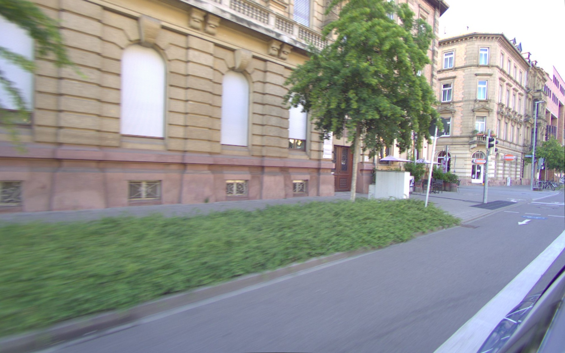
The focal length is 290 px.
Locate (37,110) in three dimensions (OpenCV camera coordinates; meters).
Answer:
(-6.14, -1.54, 7.44)

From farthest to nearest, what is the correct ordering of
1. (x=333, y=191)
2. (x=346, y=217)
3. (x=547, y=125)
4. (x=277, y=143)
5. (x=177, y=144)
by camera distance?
1. (x=547, y=125)
2. (x=333, y=191)
3. (x=277, y=143)
4. (x=177, y=144)
5. (x=346, y=217)

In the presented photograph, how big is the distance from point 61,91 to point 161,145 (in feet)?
9.52

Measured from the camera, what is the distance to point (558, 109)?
56.5 m

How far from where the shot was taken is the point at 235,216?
678 cm

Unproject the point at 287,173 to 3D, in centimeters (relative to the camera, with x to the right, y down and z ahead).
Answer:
(40, 2, 1288)

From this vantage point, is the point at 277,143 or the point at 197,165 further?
the point at 277,143

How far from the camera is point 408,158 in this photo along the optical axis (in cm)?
1958

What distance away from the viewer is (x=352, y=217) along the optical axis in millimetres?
6710

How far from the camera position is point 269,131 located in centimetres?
1202

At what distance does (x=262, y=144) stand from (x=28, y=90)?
290 inches

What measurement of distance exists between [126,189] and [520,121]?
154 ft

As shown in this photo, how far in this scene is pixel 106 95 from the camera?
27.6 feet

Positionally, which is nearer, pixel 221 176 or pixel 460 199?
pixel 221 176

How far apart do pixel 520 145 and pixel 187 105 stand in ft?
149

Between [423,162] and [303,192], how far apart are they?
413 inches

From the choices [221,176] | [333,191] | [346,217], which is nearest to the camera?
[346,217]

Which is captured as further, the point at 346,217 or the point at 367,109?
the point at 367,109

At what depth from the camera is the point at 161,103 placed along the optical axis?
971 cm

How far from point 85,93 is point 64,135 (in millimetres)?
1234

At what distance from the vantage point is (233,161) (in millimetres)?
11049

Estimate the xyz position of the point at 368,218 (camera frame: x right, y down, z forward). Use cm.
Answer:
(210, 102, 683)

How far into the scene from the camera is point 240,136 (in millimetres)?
11716
